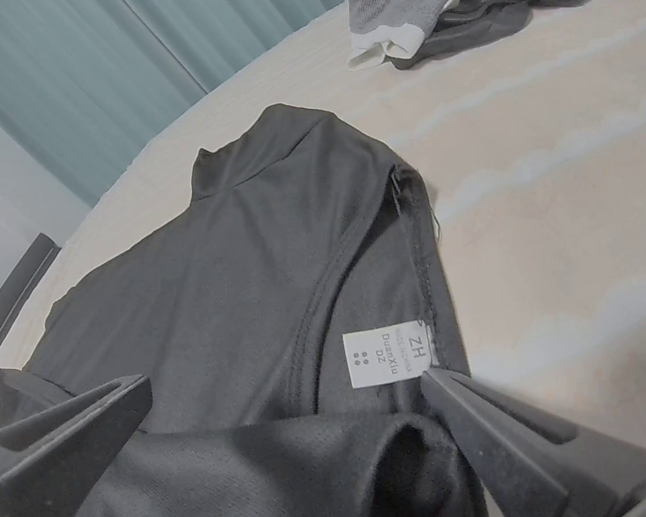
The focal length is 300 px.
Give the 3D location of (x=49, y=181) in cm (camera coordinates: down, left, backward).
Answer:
(-58.5, 219.3, -174.7)

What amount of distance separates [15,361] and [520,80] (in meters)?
0.91

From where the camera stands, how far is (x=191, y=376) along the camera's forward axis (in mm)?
151

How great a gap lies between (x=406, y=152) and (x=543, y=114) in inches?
3.33

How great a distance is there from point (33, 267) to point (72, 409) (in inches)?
99.17

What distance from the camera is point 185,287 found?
213mm

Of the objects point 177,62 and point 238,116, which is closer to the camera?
point 238,116

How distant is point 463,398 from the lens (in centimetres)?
7.7

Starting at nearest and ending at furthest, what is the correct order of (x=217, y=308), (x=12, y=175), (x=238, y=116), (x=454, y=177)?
(x=454, y=177) < (x=217, y=308) < (x=238, y=116) < (x=12, y=175)

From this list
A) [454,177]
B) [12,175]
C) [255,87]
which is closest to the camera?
[454,177]

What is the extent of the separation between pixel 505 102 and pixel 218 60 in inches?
64.13

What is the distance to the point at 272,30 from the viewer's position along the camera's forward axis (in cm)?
121.0

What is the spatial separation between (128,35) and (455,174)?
6.220 feet

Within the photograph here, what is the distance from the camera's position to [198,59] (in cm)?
129.7

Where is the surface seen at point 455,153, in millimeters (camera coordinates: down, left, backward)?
(-57, -76, -157)

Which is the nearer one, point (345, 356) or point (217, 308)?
point (345, 356)

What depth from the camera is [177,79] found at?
1369 millimetres

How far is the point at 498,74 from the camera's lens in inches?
6.91

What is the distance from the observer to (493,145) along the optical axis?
14.6cm

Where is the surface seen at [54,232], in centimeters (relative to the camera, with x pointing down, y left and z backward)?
(-15.9, 210.4, -178.2)

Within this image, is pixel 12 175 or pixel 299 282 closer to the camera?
pixel 299 282

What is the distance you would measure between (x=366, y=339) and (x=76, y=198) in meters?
2.85

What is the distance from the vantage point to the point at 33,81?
121.7 centimetres
